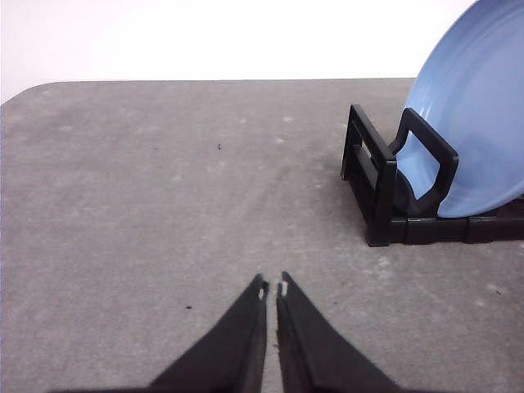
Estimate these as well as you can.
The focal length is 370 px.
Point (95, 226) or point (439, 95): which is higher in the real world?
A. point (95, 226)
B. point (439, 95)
B
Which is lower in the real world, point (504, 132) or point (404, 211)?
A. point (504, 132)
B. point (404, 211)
B
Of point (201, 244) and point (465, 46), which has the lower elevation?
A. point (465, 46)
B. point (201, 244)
B
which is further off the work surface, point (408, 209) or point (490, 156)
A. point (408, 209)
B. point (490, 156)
B
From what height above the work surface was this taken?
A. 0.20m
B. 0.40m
A
